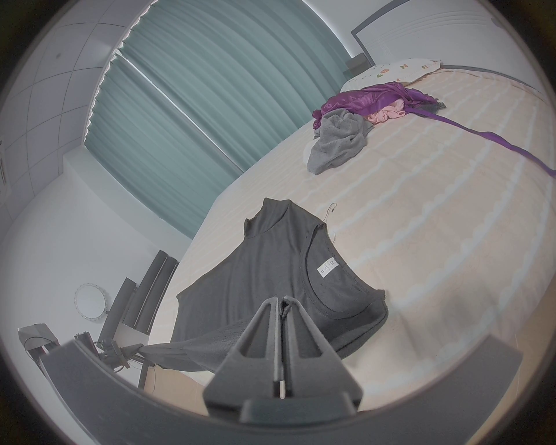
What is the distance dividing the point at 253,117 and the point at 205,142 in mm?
645

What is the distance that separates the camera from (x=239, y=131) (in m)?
1.355

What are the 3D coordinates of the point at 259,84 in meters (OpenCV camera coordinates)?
(-0.160, -1.265, 1.069)

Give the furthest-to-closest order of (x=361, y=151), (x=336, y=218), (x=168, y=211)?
(x=168, y=211), (x=361, y=151), (x=336, y=218)

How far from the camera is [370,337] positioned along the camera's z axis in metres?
0.119

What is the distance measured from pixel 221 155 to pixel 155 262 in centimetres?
182.6

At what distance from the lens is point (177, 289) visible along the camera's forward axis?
0.604 m

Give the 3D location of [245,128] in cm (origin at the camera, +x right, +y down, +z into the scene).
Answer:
(-32.2, -93.6, 133.2)

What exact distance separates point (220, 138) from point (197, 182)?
737 millimetres

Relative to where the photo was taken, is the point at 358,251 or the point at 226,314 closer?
the point at 358,251

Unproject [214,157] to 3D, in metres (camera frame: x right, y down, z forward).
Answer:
(-0.746, -0.764, 1.616)

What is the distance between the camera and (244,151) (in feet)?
4.882

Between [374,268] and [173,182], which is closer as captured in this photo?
[374,268]

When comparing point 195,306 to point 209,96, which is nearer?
point 195,306

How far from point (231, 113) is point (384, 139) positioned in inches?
57.18

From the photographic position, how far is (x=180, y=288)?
589mm

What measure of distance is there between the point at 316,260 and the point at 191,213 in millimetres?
2392

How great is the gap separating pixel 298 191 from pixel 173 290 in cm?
78.8

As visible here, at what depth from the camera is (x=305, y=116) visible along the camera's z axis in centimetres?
130.5

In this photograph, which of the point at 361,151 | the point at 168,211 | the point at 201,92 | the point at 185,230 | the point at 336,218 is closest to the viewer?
the point at 336,218

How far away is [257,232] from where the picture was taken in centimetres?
42.8

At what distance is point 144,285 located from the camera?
1.526 metres

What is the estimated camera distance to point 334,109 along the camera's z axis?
0.387m
